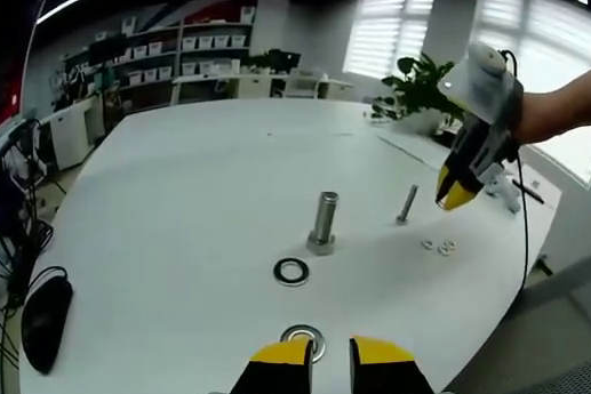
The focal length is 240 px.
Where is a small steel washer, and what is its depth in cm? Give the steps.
Position in the image: (292, 282)
Endpoints: (273, 271), (309, 271)
Apparent span = 309 − 273 = 36 px
Real span ≈ 3.6 cm
Distance = focal length × real span ÷ apparent span = 240 × 3.6 ÷ 36 = 24.0 cm
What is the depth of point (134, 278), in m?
0.191
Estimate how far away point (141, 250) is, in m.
0.220
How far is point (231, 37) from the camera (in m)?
3.958
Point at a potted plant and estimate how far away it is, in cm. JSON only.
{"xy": [416, 102], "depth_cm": 84.1}
